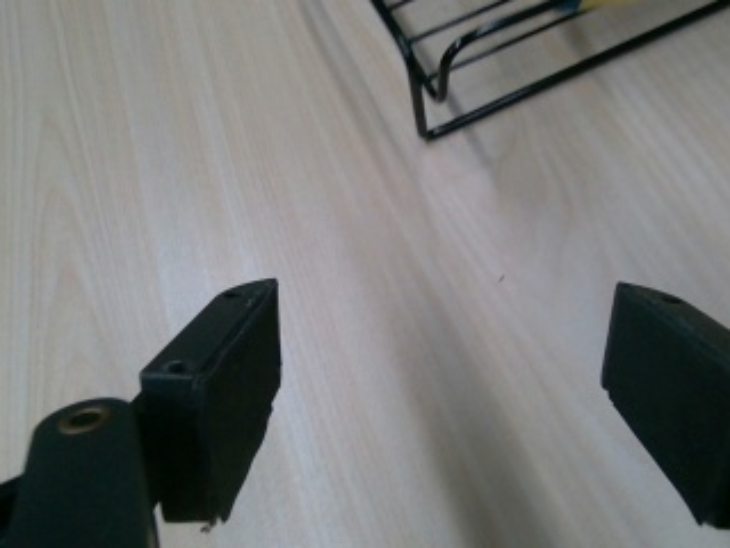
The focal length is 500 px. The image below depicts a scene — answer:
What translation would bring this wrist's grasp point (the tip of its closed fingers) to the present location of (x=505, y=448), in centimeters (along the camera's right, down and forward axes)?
(2.8, 4.7, 3.9)

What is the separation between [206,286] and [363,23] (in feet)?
0.448

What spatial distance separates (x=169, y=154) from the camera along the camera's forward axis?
8.58 inches

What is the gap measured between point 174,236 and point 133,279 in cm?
2.3

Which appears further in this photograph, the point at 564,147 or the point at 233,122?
the point at 233,122

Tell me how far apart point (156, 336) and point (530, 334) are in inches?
5.28

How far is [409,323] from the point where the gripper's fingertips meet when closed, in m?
0.060

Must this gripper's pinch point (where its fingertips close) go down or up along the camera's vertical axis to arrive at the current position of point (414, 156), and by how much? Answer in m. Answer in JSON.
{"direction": "up", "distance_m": 0.053}

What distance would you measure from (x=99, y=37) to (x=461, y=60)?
0.599 ft

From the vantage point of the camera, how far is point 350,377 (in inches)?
6.61

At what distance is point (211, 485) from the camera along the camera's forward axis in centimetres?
7.1

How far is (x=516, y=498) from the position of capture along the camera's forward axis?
145mm

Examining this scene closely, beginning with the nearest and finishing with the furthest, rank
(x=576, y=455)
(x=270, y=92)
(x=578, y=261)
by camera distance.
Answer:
(x=576, y=455) < (x=578, y=261) < (x=270, y=92)

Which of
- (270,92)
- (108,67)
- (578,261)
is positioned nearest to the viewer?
(578,261)

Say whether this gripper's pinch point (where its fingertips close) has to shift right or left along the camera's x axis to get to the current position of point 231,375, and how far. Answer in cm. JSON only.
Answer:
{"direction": "left", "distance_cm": 3.6}

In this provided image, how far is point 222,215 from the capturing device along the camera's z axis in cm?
20.2

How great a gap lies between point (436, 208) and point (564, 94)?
0.231ft

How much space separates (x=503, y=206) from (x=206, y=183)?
12.0cm

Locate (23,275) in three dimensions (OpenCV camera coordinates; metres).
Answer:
(-0.139, 0.000, 0.209)

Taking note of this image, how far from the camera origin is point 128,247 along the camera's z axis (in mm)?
204

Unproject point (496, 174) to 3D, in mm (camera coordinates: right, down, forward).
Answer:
(50, -37, 184)

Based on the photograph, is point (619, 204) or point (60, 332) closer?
point (619, 204)

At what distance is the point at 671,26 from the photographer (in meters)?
0.193

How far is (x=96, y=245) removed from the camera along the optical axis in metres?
0.208

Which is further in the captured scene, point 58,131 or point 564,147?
point 58,131

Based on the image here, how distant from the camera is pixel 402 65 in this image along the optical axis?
8.33 inches

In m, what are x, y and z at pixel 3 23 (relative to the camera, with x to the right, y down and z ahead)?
(-0.191, -0.132, 0.273)
